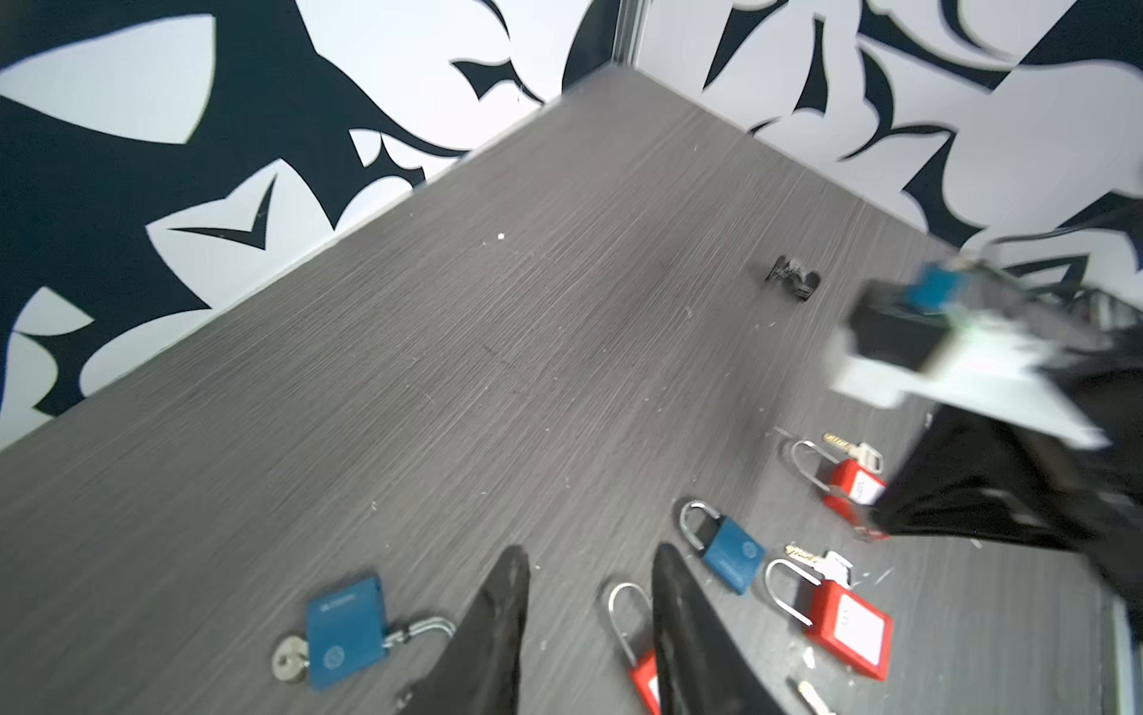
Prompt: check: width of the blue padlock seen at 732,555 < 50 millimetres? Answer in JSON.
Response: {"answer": true}

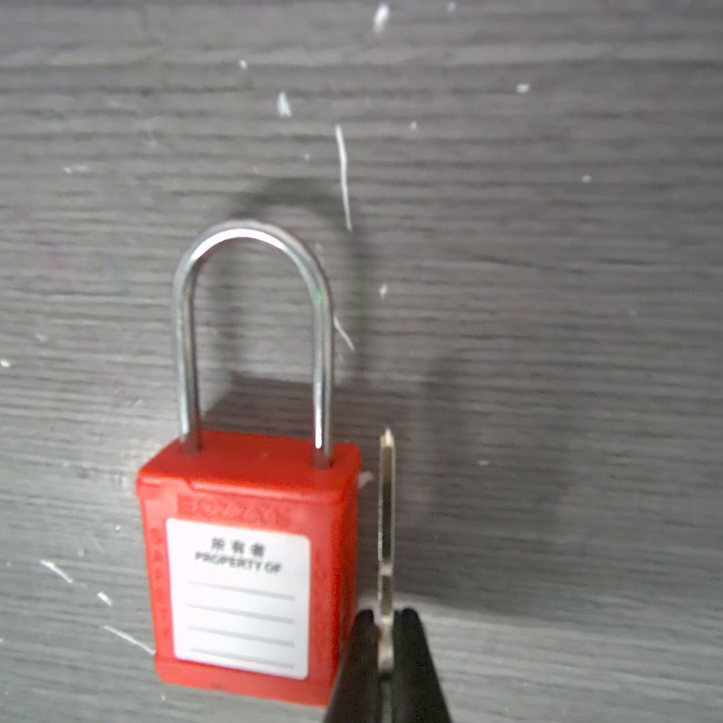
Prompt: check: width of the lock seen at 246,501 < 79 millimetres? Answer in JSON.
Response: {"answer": true}

